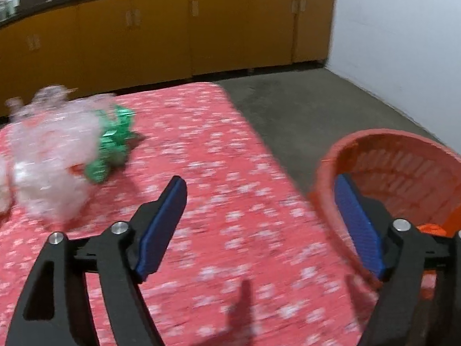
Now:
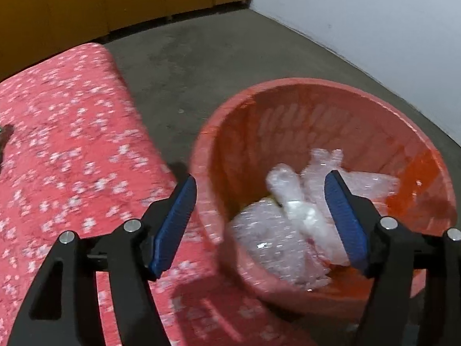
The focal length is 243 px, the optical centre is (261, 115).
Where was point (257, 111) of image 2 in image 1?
[356, 152]
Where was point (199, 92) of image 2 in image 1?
[279, 142]
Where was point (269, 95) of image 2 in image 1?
[365, 140]
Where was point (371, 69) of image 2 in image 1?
[436, 129]
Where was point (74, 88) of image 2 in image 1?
[203, 116]
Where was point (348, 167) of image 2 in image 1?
[417, 203]
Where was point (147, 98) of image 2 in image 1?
hidden
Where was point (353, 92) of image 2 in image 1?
[426, 141]
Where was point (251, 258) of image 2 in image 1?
hidden
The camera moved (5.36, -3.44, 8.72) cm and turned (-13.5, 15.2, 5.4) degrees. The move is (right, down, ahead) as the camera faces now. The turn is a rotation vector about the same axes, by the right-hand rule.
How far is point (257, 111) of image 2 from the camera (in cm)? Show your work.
Same point in image 1: (356, 152)
Lens distortion: too large to triangulate
Depth ≈ 29.0 cm
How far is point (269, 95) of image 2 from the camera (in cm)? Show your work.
Same point in image 1: (365, 140)
Lens distortion: too large to triangulate
Depth ≈ 29.2 cm
